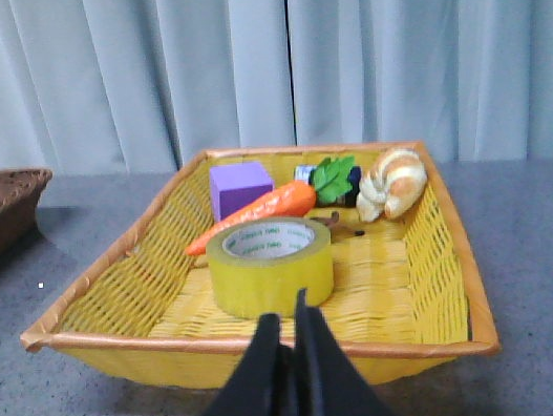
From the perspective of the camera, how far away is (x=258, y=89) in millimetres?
764

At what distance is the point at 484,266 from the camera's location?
1.601ft

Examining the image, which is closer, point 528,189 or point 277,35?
point 528,189

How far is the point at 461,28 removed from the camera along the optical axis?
69.6 cm

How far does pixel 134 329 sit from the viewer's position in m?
0.409

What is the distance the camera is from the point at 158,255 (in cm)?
49.4

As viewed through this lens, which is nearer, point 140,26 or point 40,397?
point 40,397

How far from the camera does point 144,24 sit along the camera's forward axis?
29.92 inches

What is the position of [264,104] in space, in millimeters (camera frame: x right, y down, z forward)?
(-17, -154, 772)

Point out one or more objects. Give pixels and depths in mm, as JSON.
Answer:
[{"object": "yellow basket", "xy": [443, 274], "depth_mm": 390}, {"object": "carrot", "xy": [255, 211], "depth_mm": 518}]

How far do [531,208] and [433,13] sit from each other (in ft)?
0.946

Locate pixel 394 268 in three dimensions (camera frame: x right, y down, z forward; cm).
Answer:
(11.1, 5.7, 48.5)

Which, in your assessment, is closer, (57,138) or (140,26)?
(140,26)

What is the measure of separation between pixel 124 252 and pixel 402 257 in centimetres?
25.9

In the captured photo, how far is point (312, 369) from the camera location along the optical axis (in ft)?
0.285

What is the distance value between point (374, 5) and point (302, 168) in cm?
25.3

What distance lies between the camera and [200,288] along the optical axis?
485mm

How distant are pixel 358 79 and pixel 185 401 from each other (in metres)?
0.521
